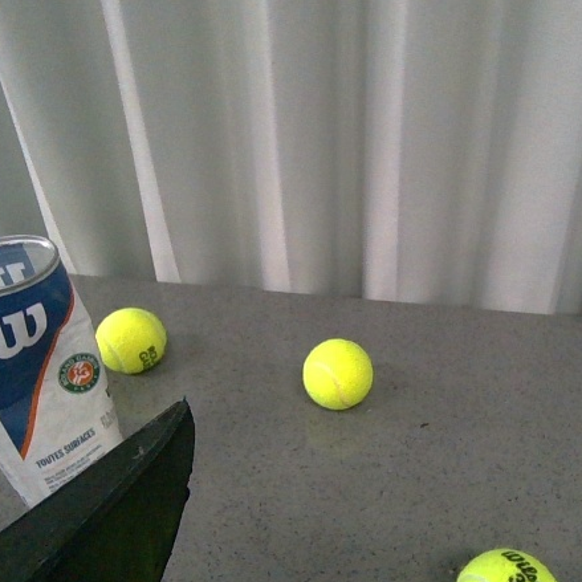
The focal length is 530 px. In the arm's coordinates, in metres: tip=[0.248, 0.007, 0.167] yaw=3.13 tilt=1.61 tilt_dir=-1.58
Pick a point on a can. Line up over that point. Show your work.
Can: at (24, 362)
Where the gripper would land: below the image
Gap right in the image ≈ -0.202 m
Gap up in the image ≈ 0.167 m
Image right, in the arm's axes = (cos(yaw), sin(yaw)) = (cos(3.13), sin(3.13)) = (-1.000, 0.012)
Image up, in the arm's axes = (-sin(yaw), cos(yaw)) = (-0.012, -1.000)
Move = gap right · image right + gap up · image up = -0.202 · (-1.000, 0.012) + 0.167 · (-0.012, -1.000) = (0.200, -0.169) m
Goal = tip + move = (0.248, 0.007) + (0.200, -0.169) = (0.448, -0.162) m
Distance to move = √(0.200² + (-0.169)²) = 0.262 m
Lined up before moving (within 0.02 m)? 0.262 ≥ 0.02, so no
